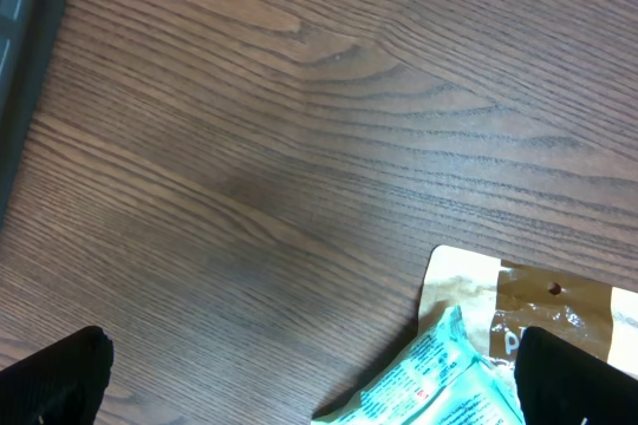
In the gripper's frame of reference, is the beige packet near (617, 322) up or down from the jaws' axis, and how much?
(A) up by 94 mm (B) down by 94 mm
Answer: (B)
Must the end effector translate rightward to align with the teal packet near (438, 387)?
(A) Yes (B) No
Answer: (A)
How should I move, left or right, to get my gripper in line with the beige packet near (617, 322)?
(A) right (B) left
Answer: (A)
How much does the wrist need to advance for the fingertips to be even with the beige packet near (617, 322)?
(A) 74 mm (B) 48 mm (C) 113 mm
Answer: (C)
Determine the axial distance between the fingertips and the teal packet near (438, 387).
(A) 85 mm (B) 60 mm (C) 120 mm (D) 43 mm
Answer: (A)
